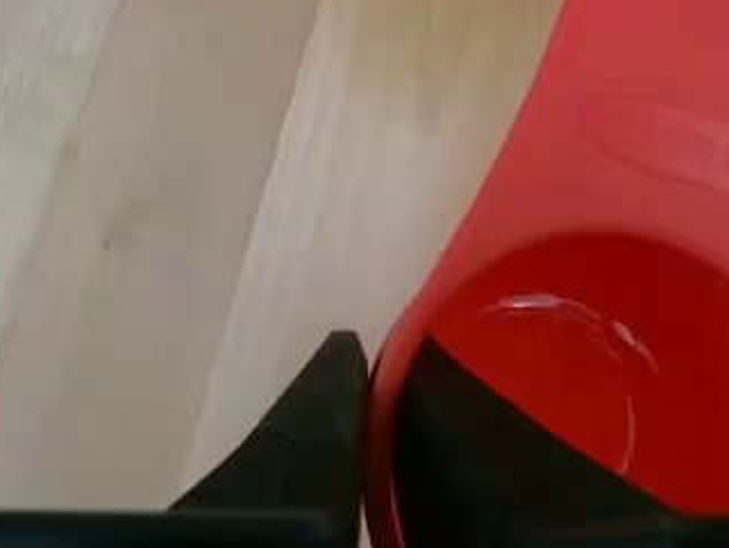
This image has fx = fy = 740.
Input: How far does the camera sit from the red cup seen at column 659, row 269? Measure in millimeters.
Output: The red cup seen at column 659, row 269 sits about 114 mm away.
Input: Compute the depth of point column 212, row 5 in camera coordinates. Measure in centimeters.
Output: Its depth is about 17.2 cm.
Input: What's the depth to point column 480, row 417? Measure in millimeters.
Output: Around 79 mm.
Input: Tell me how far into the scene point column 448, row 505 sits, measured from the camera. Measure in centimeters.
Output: I'd estimate 7.4 cm.
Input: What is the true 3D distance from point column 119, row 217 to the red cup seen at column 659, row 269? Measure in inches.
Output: About 4.4 in apart.
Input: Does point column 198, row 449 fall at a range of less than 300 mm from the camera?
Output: Yes
